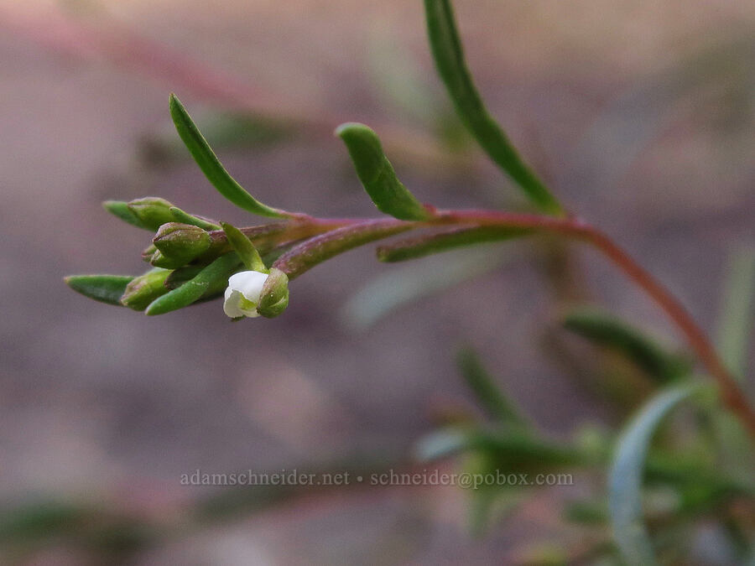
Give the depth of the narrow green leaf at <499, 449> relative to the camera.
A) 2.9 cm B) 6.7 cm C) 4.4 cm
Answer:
B
